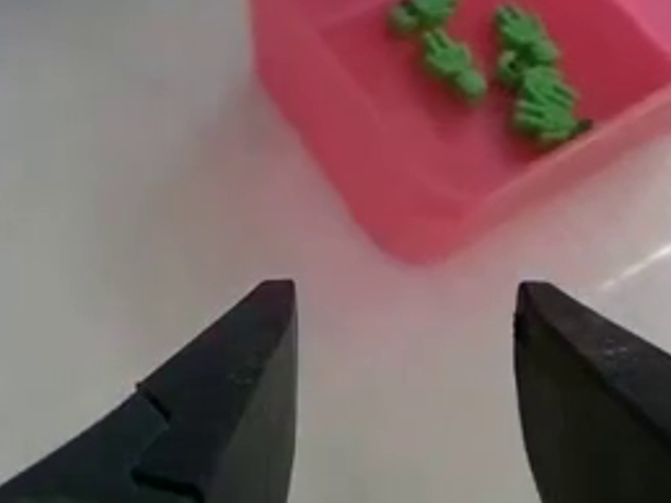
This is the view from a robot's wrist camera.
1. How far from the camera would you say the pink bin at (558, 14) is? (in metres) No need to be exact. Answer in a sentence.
The pink bin at (558, 14) is at a depth of 0.36 metres.
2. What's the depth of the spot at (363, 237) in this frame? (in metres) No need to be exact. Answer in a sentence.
The z-distance from the camera to the spot at (363, 237) is 0.30 metres.
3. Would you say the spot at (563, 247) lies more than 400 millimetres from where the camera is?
No.
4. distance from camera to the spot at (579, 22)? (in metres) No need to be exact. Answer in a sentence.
The estimated depth of the spot at (579, 22) from the camera is 0.36 metres.
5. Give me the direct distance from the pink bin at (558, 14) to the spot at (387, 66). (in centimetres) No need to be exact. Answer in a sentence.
Measured point to point, the pink bin at (558, 14) and the spot at (387, 66) are 9 centimetres apart.
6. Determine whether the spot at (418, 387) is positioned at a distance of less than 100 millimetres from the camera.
No.
